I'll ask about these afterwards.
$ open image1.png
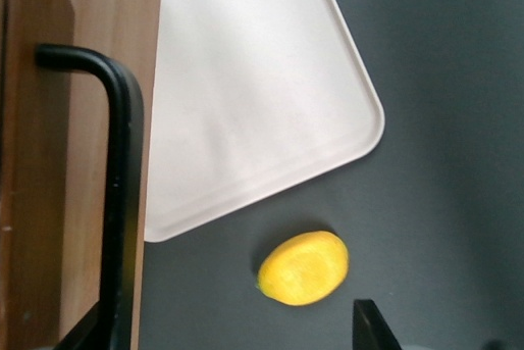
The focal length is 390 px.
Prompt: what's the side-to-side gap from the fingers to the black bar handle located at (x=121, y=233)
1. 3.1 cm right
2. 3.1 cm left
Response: 2.

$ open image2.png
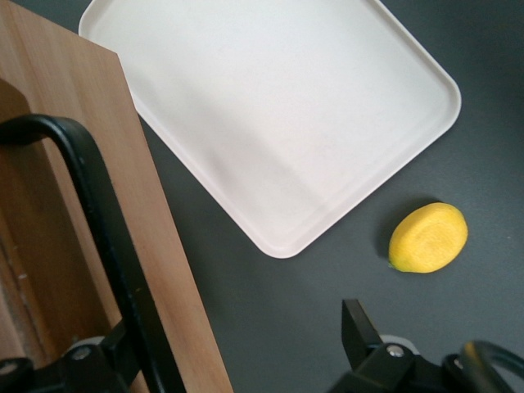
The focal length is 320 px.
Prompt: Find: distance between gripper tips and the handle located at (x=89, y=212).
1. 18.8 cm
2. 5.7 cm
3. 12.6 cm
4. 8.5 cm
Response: 4.

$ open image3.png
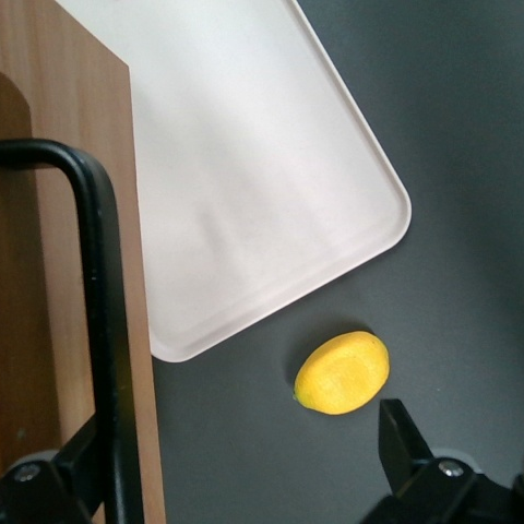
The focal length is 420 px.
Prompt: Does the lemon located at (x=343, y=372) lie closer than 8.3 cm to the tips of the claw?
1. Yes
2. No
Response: 2.

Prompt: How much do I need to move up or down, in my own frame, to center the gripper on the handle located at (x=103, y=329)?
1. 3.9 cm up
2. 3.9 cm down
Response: 1.

